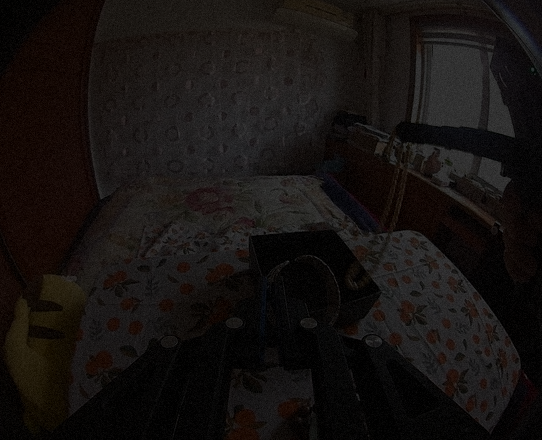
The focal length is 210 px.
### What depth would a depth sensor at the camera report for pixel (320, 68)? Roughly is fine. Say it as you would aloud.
one thousand six hundred sixteen millimetres

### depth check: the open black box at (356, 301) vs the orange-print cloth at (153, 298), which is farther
the orange-print cloth

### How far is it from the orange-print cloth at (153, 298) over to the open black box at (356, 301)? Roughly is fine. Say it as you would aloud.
two hundred forty-eight millimetres

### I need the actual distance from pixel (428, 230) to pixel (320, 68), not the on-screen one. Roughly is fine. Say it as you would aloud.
one thousand eight hundred thirty millimetres

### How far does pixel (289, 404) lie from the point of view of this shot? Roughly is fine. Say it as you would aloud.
one hundred forty-seven millimetres

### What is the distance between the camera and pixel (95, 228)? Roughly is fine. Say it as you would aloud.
six hundred fifty millimetres

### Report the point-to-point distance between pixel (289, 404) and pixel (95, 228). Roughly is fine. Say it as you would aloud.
nine hundred twenty-eight millimetres

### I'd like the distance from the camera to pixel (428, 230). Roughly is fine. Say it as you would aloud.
one thousand one hundred sixteen millimetres

